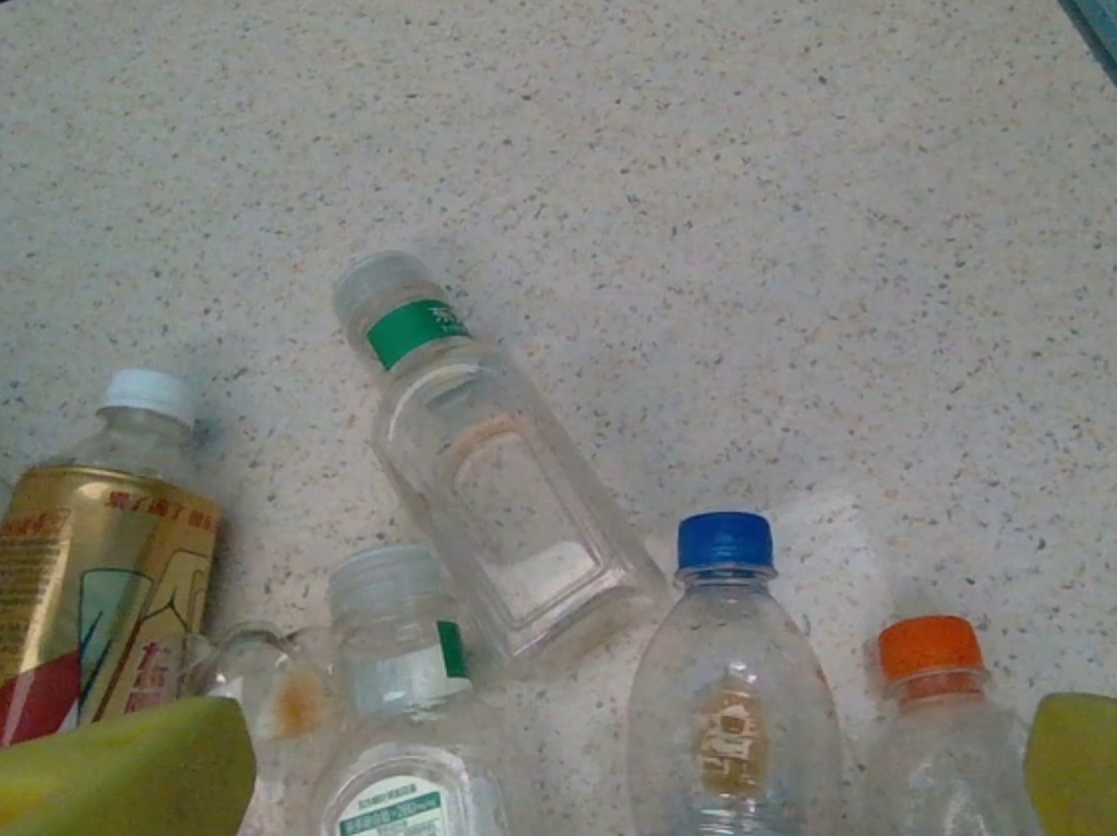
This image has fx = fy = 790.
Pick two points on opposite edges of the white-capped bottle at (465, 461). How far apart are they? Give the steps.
True size ≈ 5.5 cm
Edges: (405, 499), (549, 409)
Apparent size = √((549 - 405)² + (499 - 409)²) = 170 px
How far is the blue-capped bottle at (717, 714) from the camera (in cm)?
22.6
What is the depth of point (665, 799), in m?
0.21
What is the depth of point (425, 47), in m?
0.39
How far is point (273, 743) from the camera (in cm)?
24.3
